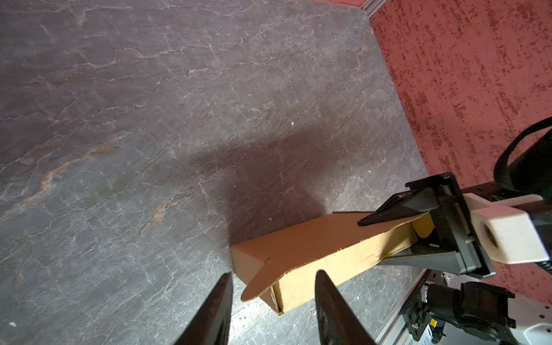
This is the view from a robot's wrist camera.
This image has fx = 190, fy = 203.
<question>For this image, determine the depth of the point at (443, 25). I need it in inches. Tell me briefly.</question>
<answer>Roughly 21.4 inches.</answer>
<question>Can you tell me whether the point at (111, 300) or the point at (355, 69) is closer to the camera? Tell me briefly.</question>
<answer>That's the point at (111, 300).</answer>
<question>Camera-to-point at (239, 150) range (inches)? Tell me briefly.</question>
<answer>Close to 12.8 inches.</answer>
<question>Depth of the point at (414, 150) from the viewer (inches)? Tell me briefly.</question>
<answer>About 23.8 inches.</answer>
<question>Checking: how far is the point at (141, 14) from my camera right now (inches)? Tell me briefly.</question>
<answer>The depth is 11.5 inches.</answer>
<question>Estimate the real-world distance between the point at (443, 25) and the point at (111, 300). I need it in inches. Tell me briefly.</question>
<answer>Around 35.3 inches, point to point.</answer>
